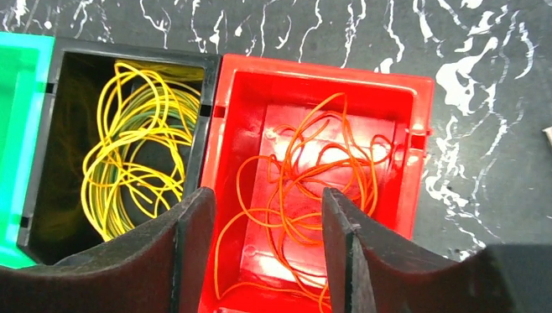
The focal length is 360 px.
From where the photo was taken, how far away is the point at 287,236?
278 mm

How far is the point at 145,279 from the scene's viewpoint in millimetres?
76

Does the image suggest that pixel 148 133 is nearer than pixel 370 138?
Yes

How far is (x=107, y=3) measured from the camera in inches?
12.93

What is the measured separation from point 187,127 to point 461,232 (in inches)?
8.61

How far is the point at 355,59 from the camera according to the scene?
276 mm

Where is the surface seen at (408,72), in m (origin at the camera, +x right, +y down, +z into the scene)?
(0.099, -0.062, 0.267)

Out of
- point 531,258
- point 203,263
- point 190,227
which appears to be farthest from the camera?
point 203,263

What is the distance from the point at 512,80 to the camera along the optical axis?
0.250 m

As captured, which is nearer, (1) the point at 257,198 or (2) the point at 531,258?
(2) the point at 531,258

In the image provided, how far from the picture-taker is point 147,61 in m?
0.229

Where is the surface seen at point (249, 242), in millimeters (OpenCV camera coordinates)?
(-20, 66, 284)

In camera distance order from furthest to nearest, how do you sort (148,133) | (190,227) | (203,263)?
1. (148,133)
2. (203,263)
3. (190,227)

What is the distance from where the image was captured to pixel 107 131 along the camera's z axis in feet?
0.915

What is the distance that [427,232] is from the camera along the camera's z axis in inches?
10.16

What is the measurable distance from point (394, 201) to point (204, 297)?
12.7 centimetres

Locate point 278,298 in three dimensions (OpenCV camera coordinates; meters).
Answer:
(0.002, 0.103, 0.266)

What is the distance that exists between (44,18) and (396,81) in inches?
13.07

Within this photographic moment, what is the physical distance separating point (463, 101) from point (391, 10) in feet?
0.284

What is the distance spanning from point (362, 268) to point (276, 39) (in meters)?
0.245

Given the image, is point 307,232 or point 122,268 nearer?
point 122,268

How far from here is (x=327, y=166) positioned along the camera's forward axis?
268mm
